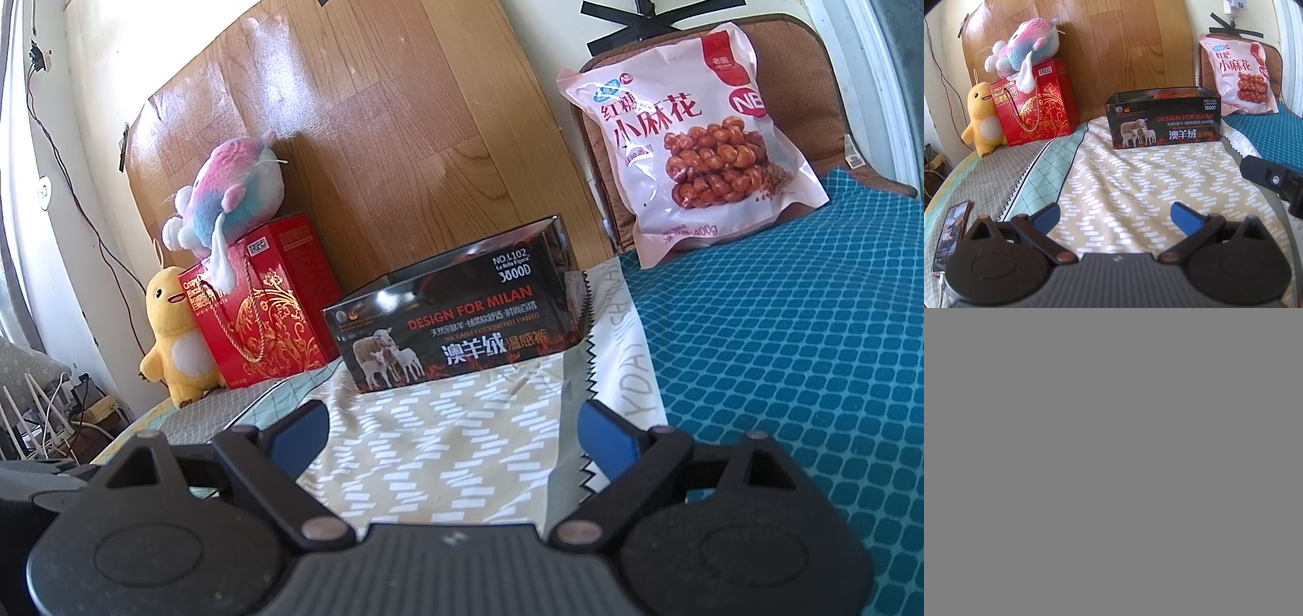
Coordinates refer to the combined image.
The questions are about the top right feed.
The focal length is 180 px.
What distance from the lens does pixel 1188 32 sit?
348 millimetres

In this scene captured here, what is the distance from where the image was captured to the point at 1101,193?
21.7cm

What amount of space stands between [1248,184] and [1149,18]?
44.6 centimetres

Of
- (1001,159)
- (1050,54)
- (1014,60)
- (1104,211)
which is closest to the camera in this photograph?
(1104,211)

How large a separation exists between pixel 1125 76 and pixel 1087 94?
0.120 m

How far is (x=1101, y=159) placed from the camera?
0.964ft

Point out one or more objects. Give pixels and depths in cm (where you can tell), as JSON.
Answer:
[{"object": "red biscuit gift box", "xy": [1035, 104], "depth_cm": 38.9}, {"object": "pastel plush toy", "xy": [1023, 47], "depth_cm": 28.1}, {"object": "phone", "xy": [951, 237]}, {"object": "yellow plush duck", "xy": [983, 121], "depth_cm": 38.6}, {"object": "black open-topped box", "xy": [1163, 119], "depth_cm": 28.0}]

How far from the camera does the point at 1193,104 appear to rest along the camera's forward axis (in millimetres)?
259

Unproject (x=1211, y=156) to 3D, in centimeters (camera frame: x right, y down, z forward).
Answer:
(14.4, -1.0, 24.5)

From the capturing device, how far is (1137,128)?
11.57 inches

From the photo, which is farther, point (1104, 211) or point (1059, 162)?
point (1059, 162)

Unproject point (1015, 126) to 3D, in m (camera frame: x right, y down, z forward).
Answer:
(-0.280, -0.100, 0.418)

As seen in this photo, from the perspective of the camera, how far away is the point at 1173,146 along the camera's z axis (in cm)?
28.4

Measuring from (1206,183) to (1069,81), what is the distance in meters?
0.424

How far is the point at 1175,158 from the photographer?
0.263 metres

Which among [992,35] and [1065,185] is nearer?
[1065,185]

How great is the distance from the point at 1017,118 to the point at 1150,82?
0.380 m

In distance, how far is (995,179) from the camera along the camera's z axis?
300 mm
